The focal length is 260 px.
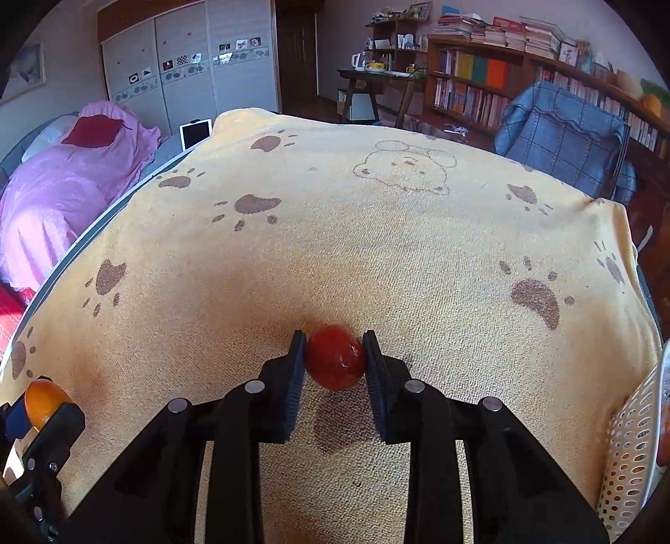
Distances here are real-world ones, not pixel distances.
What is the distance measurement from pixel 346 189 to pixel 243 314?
145mm

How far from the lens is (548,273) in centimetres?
15.5

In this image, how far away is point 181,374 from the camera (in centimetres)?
12.4

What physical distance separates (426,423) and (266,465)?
8.4cm

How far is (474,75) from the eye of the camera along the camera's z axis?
1035mm

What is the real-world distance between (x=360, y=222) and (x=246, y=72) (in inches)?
140.17

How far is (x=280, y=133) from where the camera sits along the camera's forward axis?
12.64 inches

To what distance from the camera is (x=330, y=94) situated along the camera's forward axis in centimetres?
381.6

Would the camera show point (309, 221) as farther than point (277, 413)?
Yes

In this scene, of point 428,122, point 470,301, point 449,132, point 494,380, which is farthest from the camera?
point 428,122

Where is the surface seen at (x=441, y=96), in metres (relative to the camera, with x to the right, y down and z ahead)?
(0.757, -1.226, 1.351)

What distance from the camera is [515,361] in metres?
0.12

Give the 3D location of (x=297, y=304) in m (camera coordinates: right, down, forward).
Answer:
(-0.021, 0.018, 0.153)

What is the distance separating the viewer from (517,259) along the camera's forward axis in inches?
6.59

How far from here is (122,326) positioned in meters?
0.14

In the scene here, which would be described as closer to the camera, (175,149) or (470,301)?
(470,301)

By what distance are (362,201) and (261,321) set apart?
0.13 metres

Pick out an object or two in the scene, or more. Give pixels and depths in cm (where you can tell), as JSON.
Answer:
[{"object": "smaller red fruit", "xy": [335, 357], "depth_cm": 10.8}, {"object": "white perforated basket", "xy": [628, 452]}]
